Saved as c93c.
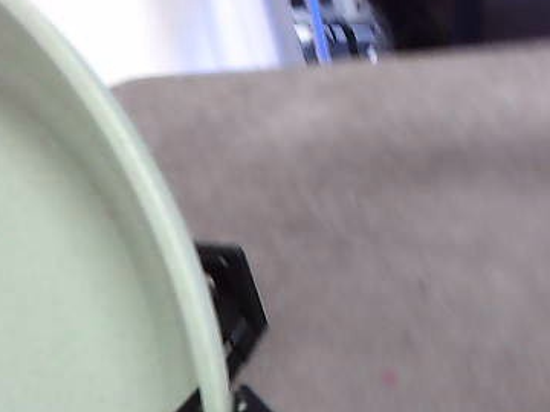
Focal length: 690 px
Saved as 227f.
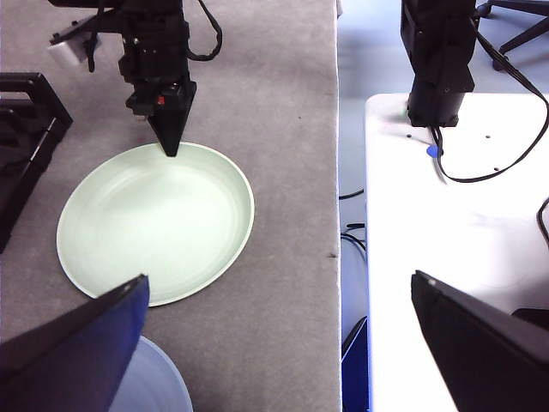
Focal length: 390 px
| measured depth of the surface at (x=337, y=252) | 39.5 cm |
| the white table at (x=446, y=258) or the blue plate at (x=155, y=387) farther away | the white table |
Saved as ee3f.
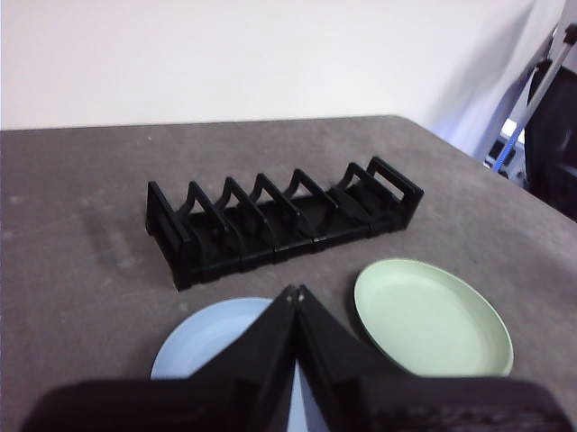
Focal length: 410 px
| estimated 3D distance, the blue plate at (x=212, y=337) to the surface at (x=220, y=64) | 54.9 cm |
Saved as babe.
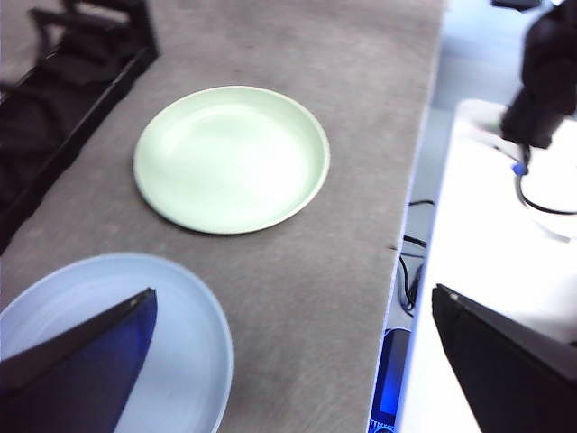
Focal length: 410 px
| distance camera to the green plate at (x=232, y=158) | 45.5 cm |
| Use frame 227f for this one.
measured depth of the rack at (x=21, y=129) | 46.0 cm |
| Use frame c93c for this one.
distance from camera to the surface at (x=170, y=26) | 116.8 cm |
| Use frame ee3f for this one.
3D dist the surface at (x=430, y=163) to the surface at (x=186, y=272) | 66.9 cm |
